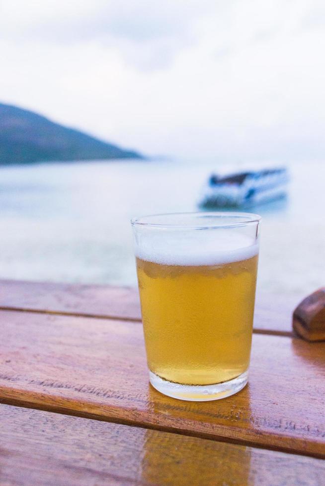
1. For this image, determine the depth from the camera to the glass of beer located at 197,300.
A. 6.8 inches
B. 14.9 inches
B
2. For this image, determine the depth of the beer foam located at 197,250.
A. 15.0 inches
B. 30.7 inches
A
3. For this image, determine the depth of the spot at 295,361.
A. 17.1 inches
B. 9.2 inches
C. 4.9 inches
A
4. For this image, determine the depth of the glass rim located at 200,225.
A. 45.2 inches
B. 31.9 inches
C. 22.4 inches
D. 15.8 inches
D
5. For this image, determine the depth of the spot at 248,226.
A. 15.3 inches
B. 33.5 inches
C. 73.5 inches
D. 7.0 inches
A
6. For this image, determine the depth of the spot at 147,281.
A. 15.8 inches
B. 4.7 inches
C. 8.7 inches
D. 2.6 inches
A
